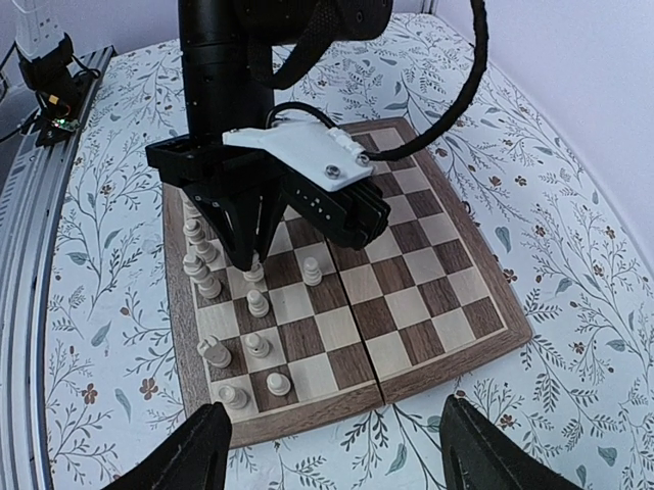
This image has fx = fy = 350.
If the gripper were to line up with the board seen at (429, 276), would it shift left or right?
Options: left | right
right
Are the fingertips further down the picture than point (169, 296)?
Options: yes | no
yes
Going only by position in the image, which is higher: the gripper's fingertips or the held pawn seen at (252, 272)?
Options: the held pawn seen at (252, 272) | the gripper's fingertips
the held pawn seen at (252, 272)
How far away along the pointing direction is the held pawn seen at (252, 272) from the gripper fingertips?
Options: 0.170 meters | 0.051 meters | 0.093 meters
0.170 meters
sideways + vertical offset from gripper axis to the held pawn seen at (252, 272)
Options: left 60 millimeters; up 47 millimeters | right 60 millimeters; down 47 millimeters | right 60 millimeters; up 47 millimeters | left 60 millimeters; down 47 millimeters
left 60 millimeters; down 47 millimeters
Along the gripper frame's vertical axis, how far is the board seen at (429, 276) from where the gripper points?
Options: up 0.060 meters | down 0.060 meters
down 0.060 meters
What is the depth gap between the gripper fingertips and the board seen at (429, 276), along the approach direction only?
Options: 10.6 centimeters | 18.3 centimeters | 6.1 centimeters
18.3 centimeters
